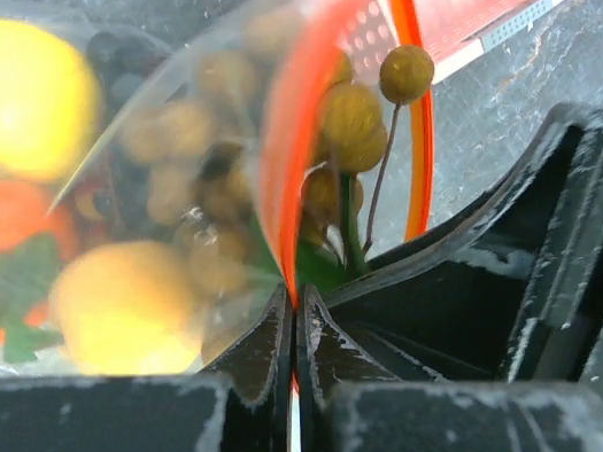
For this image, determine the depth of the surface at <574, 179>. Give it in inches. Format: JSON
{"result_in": 3.7}
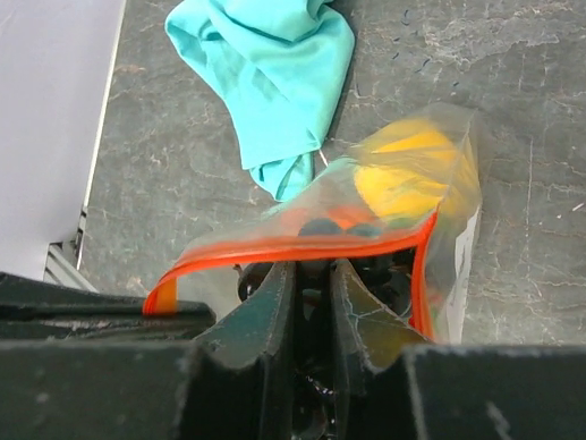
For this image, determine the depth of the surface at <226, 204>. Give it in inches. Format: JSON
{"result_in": 19.3}
